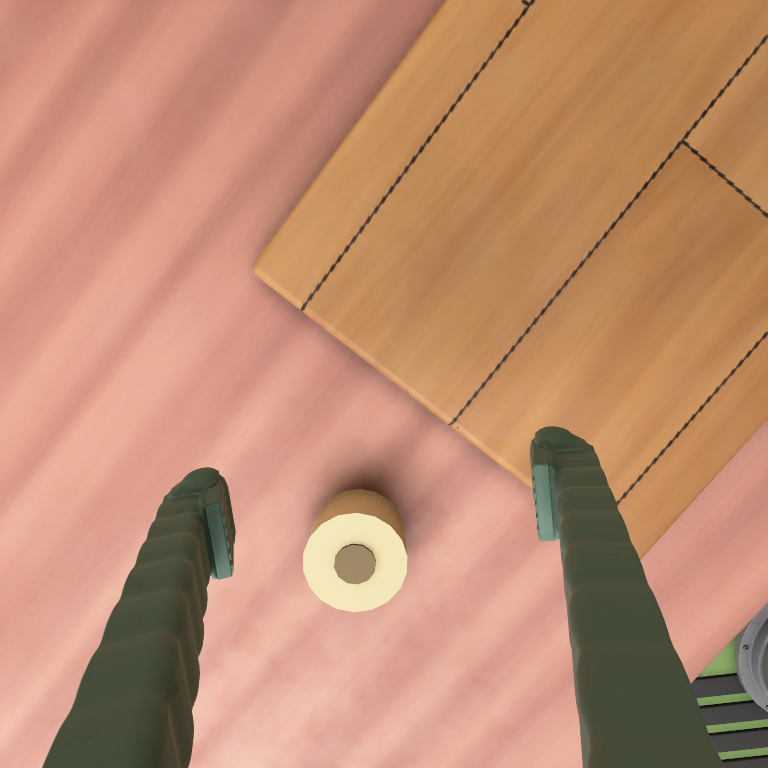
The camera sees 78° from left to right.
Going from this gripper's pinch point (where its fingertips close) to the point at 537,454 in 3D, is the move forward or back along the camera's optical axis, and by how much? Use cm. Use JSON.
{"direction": "back", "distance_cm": 3.1}

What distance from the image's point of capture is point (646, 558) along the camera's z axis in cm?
36.3

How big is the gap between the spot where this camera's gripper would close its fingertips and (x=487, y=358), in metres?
0.139

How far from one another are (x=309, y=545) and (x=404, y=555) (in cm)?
6.3

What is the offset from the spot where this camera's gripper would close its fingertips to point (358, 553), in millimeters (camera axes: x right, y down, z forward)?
(-15, 62, 84)

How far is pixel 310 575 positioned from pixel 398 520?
0.070m

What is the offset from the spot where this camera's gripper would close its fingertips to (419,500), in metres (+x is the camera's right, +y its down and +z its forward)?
(0.028, 0.038, 0.129)

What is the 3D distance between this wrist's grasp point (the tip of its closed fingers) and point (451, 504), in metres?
0.146

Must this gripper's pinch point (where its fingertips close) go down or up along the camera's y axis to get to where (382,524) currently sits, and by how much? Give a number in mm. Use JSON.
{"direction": "down", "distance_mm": 43}

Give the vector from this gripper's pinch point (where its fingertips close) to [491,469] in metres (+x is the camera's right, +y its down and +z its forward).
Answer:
(0.082, 0.014, 0.126)

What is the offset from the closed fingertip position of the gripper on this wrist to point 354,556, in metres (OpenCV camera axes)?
(-0.018, 0.064, 0.084)

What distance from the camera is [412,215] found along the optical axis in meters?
0.313

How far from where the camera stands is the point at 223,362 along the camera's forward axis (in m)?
0.344

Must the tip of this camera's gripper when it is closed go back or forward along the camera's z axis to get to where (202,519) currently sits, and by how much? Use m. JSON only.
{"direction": "back", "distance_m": 0.043}

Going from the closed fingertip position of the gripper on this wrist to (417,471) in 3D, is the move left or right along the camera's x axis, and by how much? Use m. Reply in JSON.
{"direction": "right", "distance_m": 0.026}

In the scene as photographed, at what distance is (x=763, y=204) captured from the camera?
1.025 feet

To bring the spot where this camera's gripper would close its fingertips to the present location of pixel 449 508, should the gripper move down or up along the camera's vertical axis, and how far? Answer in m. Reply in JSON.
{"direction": "down", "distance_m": 0.044}

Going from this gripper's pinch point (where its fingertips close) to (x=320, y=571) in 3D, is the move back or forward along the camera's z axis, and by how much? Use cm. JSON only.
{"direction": "forward", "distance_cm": 8.7}

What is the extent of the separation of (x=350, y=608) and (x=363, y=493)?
0.077 meters

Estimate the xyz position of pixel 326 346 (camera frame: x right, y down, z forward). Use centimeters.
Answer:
(-4.2, -2.7, 34.2)
